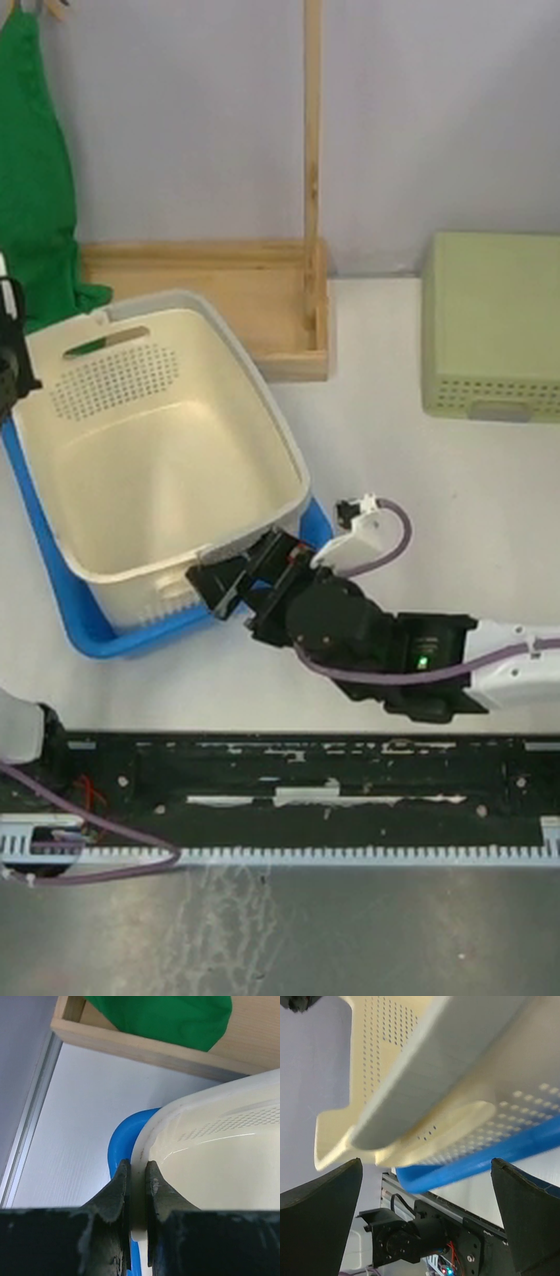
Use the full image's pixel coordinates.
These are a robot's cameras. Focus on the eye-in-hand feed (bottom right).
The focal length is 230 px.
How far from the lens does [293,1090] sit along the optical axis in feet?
1.810

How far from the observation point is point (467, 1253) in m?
0.350

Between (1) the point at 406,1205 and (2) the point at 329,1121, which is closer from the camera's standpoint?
(2) the point at 329,1121

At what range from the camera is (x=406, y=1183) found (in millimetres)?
307

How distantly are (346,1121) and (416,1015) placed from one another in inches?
9.96

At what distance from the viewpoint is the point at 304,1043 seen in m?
0.557

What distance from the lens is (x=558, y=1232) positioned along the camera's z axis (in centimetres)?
7.1

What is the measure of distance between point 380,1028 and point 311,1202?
0.340m

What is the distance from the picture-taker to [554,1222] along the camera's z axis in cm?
7.4

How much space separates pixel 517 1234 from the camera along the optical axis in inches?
4.09

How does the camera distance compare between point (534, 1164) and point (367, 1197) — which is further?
point (367, 1197)

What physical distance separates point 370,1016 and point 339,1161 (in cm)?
26.2

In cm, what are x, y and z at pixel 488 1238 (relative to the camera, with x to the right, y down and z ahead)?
(9.9, 14.8, 32.4)

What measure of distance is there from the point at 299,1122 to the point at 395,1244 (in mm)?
397

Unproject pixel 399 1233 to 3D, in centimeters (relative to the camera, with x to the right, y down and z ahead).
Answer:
(-3.0, 14.3, 33.3)

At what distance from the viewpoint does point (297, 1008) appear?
0.323 m

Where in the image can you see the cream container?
[434, 1060]

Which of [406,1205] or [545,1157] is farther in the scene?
[406,1205]
